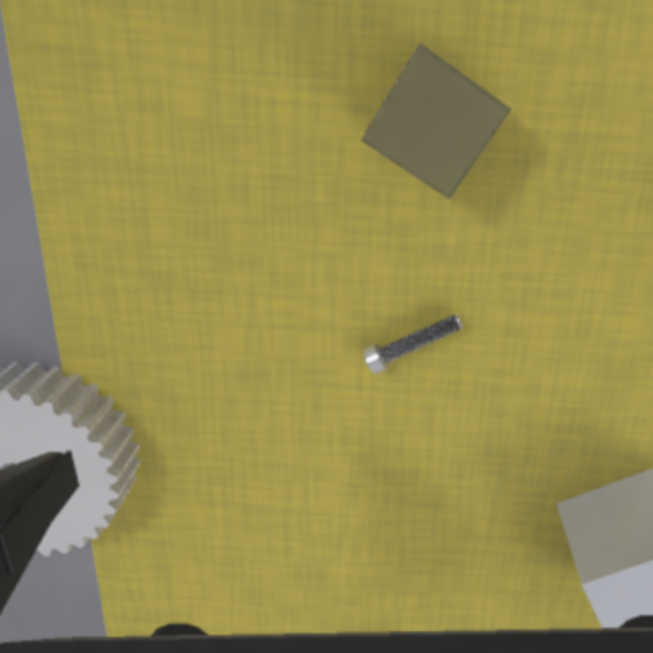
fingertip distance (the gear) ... 0.122 meters.
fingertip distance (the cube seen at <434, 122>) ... 0.072 meters.
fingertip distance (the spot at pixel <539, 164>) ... 0.090 meters.
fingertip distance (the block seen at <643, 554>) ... 0.098 meters.
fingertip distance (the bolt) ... 0.072 meters.
